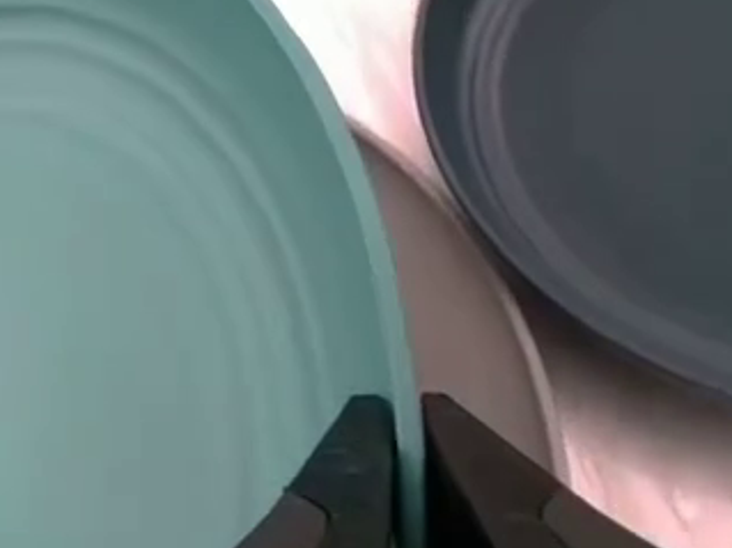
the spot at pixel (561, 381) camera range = 178 millimetres.
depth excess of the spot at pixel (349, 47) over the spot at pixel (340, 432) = 148 millimetres.
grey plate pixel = (473, 345)
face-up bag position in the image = Not in view.
